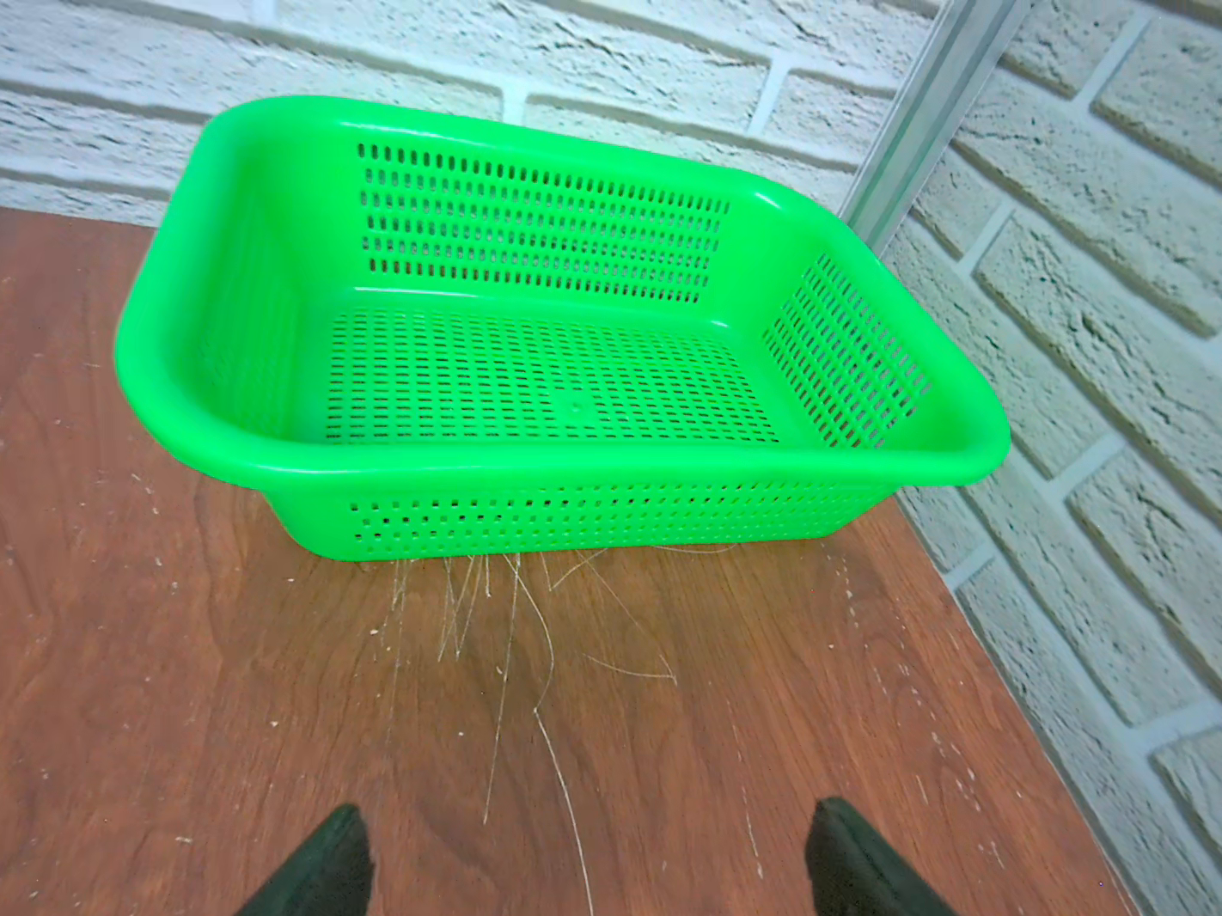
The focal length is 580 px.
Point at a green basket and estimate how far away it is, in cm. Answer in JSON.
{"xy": [556, 474], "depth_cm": 20.6}
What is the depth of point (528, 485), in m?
0.206
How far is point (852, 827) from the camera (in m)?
0.081
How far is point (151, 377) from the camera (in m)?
0.177
